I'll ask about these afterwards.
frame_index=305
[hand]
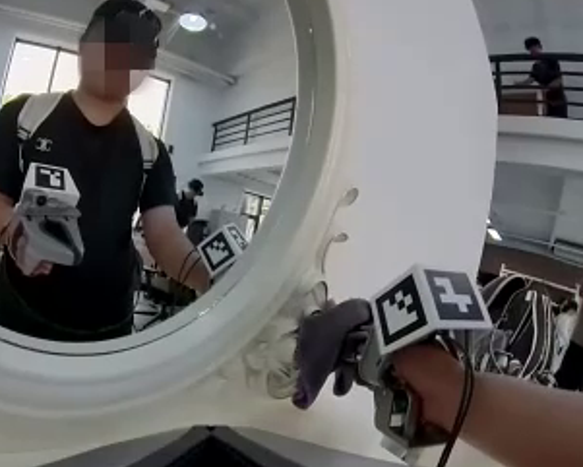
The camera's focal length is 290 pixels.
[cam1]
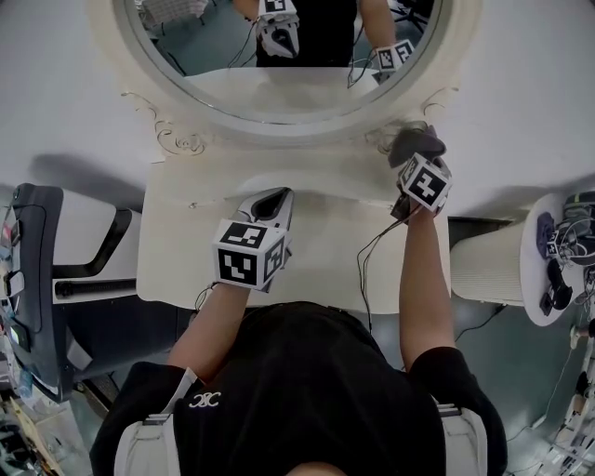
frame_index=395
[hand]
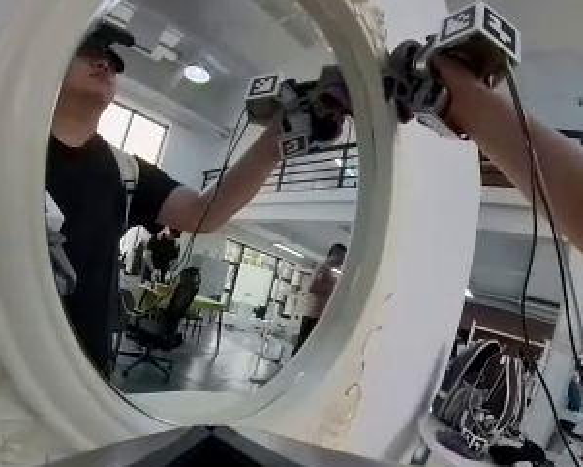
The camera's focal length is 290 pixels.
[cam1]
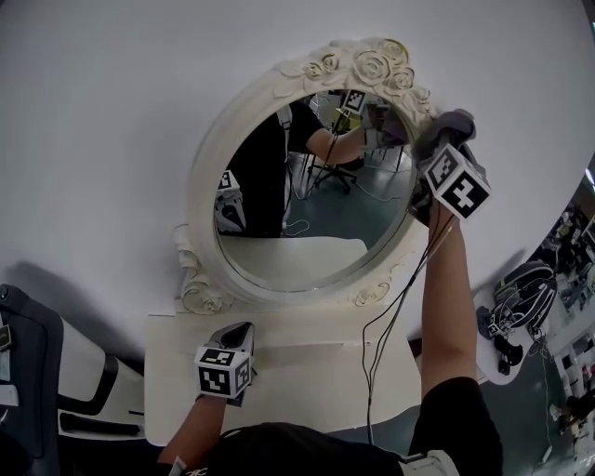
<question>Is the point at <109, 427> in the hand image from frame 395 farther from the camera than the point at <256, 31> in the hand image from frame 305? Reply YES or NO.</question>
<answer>NO</answer>
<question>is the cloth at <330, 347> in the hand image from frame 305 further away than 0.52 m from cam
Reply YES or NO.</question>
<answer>NO</answer>
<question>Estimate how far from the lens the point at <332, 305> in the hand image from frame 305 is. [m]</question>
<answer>about 0.414 m</answer>
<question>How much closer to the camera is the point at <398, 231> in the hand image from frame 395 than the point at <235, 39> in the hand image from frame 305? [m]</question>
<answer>4.754 m</answer>
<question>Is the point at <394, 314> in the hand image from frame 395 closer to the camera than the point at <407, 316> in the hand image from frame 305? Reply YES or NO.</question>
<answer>NO</answer>
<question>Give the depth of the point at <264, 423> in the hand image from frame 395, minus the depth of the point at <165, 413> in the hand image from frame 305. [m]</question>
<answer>0.062 m</answer>
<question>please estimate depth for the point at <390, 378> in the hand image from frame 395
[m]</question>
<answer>about 0.636 m</answer>
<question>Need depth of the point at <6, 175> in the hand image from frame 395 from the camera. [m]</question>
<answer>about 0.111 m</answer>
